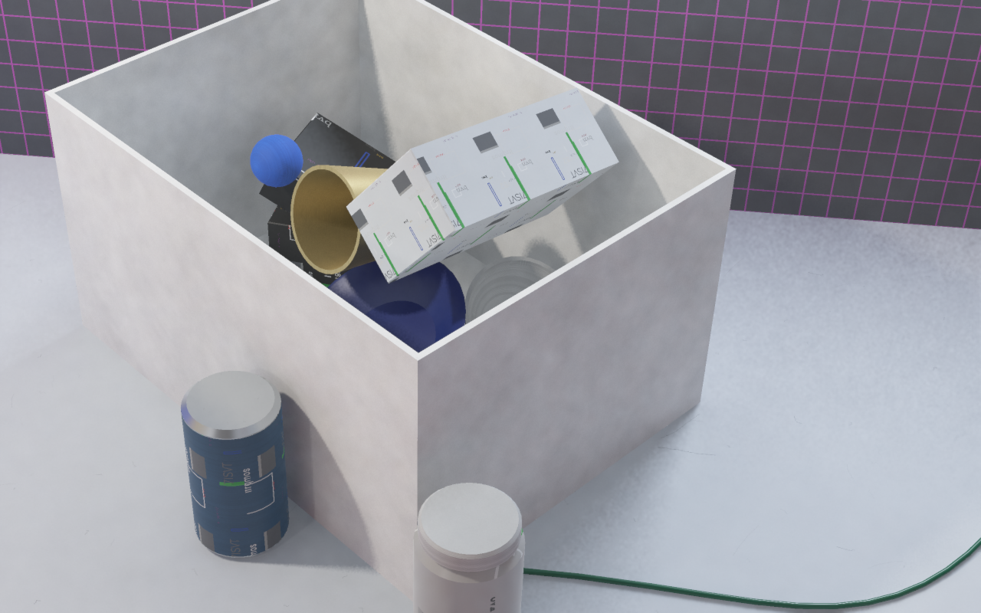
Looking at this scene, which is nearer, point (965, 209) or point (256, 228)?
point (256, 228)

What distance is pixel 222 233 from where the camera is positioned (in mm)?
1076

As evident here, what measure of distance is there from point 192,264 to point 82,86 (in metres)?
0.18

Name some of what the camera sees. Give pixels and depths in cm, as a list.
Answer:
- ball [276, 160]: 121.8 cm
- jar [468, 552]: 96.0 cm

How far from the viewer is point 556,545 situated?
115.1 cm

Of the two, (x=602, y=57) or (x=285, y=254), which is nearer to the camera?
(x=285, y=254)

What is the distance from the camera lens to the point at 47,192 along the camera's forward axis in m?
1.46

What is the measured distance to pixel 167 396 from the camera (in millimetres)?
1258

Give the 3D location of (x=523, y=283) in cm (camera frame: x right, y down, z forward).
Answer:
(2.6, -1.8, 128.2)

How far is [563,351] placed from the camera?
3.554ft

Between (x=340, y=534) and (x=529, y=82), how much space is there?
373mm

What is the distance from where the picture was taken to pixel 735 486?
1.20 metres

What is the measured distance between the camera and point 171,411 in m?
1.25

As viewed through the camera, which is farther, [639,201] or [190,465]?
[639,201]

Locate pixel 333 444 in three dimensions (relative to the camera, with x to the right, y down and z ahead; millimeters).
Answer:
(-105, 93, 1091)

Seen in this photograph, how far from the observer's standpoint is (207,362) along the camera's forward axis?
118.0cm

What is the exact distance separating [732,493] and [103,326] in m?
0.51

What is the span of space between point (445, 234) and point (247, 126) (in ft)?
1.08
